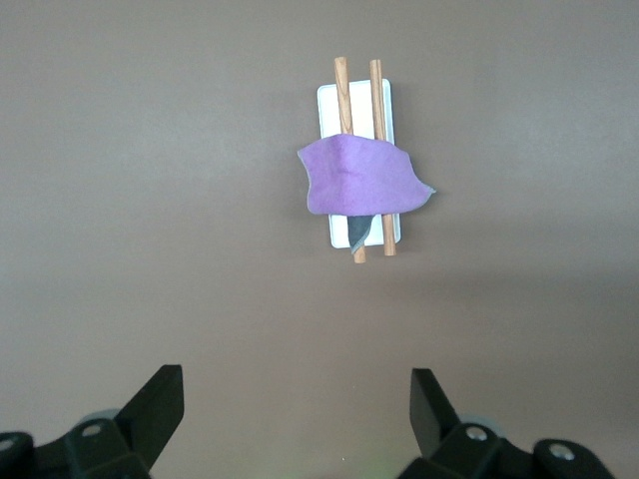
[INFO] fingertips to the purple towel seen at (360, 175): Right by 5.4 cm, then up by 11.6 cm, then forward by 29.7 cm.
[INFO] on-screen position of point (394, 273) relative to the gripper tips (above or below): Above.
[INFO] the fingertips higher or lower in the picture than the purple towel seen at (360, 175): Lower.
